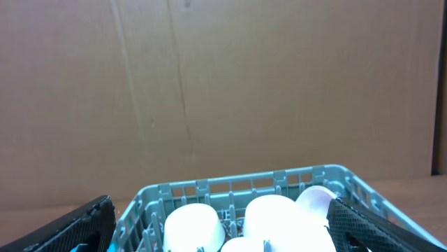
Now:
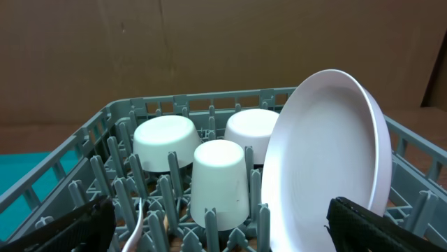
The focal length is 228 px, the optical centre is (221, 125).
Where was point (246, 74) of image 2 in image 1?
[259, 154]
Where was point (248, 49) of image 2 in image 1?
[259, 133]
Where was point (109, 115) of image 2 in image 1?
[140, 201]
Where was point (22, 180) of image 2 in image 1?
out of view
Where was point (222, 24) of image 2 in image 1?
[235, 114]
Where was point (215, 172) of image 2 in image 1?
out of view
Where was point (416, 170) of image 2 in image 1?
out of view
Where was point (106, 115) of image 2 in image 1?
[138, 203]
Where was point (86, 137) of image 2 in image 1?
[123, 228]
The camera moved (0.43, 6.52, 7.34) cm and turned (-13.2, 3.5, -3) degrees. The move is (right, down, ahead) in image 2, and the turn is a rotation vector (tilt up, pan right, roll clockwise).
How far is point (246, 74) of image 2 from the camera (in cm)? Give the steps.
Same point in image 1: (259, 154)
Lens distortion: small
Without the rotation = (259, 154) rotated by (13.2, -3.5, 3) degrees = (244, 103)
Parallax in y = 103 - 74 = 29 px
Pixels from centre = 103 - 125 = -22 px
Depth = (focal length * move down - pixels from centre * move ahead) / parallax = (228 * 6.52 - (-22) * 7.34) / 29 = (1486.56 - (-161.48)) / 29 = 1648.04 / 29 = 56.8 cm
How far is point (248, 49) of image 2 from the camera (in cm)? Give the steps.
Same point in image 1: (259, 133)
Lens distortion: small
Without the rotation = (259, 133) rotated by (13.2, -3.5, 3) degrees = (246, 82)
Parallax in y = 82 - 49 = 33 px
Pixels from centre = 82 - 125 = -43 px
Depth = (focal length * move down - pixels from centre * move ahead) / parallax = (228 * 6.52 - (-43) * 7.34) / 33 = (1486.56 - (-315.62)) / 33 = 1802.18 / 33 = 54.6 cm
